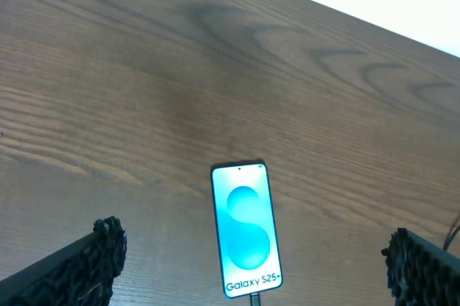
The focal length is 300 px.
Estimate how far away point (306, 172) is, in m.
0.421
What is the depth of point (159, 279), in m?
0.335
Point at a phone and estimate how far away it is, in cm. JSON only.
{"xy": [240, 179], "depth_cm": 38.0}
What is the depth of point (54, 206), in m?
0.321
